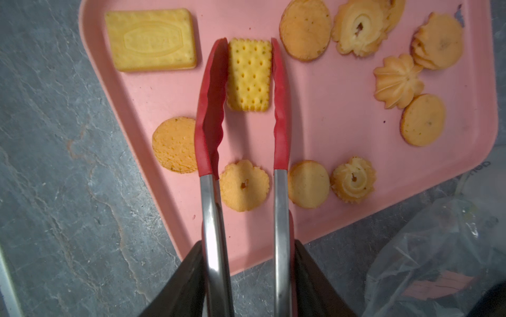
Q1. Is the cracker @ [249, 74] inside 26 centimetres of the manipulator's finger tips?
A1. Yes.

Q2. My fingers need to get to the salmon-pink tray @ [328, 132]. Left or right, up or down, forward or back, by how much each? Round it.
A2. Right 7 centimetres / up 3 centimetres / forward 8 centimetres.

